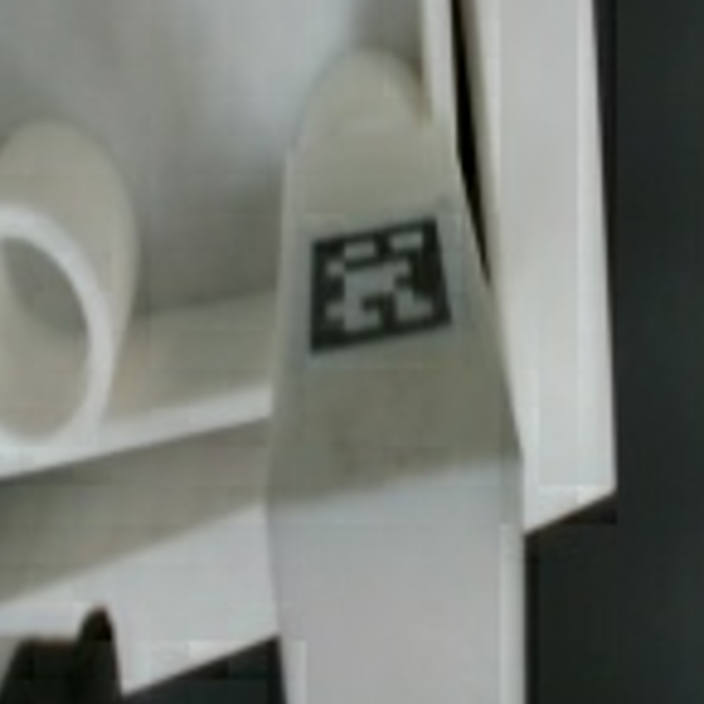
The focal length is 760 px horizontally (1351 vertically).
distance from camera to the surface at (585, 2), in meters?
0.134 meters
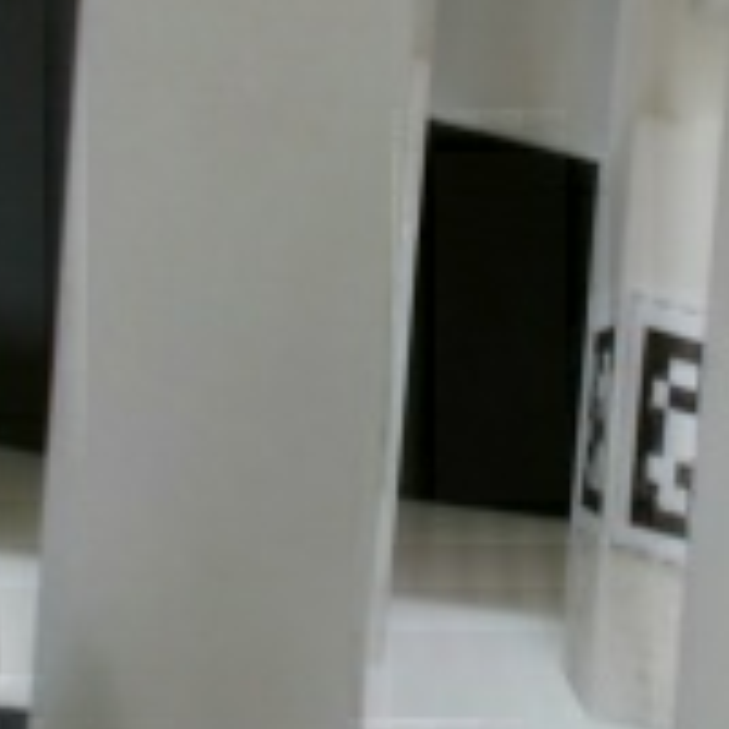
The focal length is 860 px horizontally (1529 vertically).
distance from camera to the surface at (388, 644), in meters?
0.178 meters
